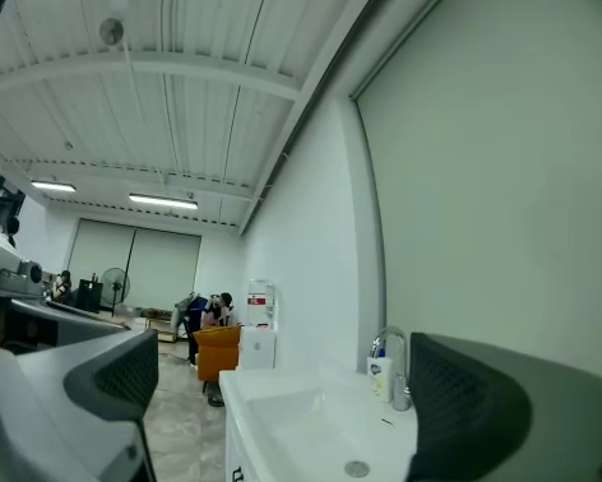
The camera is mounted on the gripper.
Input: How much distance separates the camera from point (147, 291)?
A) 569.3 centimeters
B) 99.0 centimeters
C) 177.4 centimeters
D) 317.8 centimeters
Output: D)
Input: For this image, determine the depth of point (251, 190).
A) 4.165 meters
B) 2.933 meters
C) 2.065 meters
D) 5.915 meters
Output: B)
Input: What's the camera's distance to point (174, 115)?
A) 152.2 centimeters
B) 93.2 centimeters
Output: A)
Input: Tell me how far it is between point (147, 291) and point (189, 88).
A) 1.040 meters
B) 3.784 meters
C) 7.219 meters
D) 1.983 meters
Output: B)
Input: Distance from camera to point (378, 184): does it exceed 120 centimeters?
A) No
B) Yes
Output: A)
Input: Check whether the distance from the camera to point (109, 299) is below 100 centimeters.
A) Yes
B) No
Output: B)
